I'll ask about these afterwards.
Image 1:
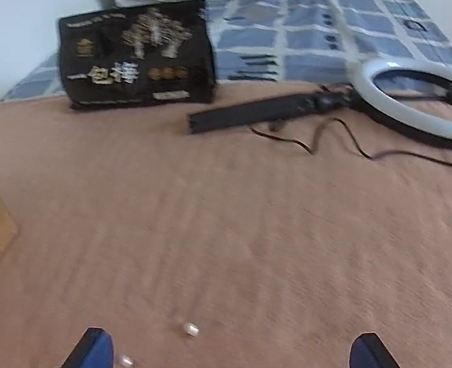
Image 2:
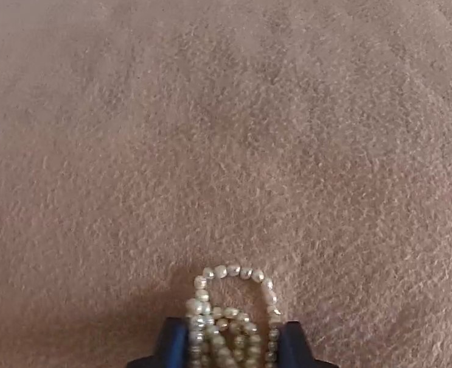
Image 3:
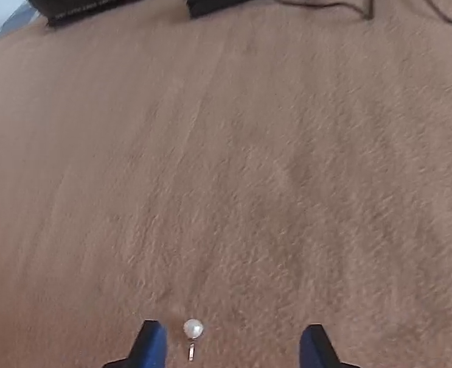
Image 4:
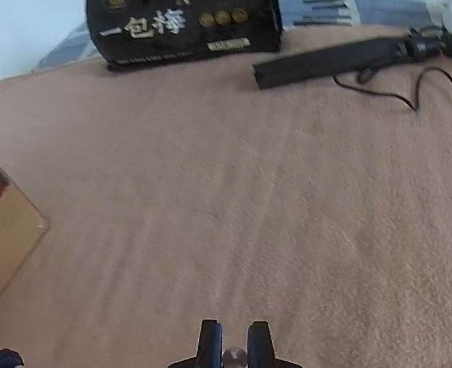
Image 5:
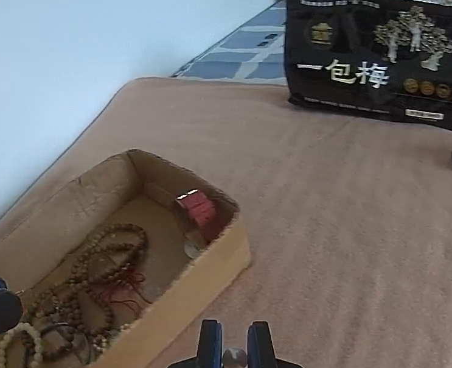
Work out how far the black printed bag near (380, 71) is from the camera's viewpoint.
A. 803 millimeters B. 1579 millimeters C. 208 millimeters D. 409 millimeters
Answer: D. 409 millimeters
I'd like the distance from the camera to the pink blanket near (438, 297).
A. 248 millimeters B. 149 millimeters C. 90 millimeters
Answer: A. 248 millimeters
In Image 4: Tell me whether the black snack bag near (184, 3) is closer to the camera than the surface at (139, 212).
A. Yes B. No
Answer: B. No
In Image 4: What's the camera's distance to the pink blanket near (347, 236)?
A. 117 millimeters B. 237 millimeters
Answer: B. 237 millimeters
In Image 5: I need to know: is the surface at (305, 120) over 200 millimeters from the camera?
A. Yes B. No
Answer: A. Yes
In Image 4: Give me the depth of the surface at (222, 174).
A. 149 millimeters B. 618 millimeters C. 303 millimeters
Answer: C. 303 millimeters
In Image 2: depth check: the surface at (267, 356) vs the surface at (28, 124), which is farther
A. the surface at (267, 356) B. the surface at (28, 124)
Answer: B. the surface at (28, 124)
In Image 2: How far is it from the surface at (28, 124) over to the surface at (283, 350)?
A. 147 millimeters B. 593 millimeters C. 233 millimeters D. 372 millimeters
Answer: A. 147 millimeters
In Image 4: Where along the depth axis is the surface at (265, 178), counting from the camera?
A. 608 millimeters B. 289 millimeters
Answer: B. 289 millimeters
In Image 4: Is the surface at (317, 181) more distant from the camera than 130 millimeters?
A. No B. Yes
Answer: B. Yes
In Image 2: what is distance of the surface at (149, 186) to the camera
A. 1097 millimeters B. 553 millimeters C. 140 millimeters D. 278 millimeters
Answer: C. 140 millimeters
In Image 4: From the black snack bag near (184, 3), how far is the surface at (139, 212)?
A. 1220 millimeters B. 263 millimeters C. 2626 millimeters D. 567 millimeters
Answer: B. 263 millimeters
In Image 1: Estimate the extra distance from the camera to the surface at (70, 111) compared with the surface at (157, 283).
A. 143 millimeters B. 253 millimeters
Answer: B. 253 millimeters
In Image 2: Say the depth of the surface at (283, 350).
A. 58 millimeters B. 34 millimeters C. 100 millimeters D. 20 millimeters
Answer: C. 100 millimeters
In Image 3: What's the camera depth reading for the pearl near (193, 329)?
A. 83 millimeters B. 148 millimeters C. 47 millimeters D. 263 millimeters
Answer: B. 148 millimeters
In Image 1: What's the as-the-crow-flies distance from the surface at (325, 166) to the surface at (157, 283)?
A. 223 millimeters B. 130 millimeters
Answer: A. 223 millimeters
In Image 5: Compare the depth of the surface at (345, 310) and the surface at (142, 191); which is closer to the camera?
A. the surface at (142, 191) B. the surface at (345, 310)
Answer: B. the surface at (345, 310)
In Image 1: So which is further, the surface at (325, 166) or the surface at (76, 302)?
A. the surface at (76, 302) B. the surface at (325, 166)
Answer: B. the surface at (325, 166)
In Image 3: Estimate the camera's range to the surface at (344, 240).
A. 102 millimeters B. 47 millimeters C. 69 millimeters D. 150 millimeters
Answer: D. 150 millimeters
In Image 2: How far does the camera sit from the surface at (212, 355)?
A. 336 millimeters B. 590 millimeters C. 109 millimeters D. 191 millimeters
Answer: C. 109 millimeters
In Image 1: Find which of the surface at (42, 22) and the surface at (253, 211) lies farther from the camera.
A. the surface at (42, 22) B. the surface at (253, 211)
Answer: A. the surface at (42, 22)
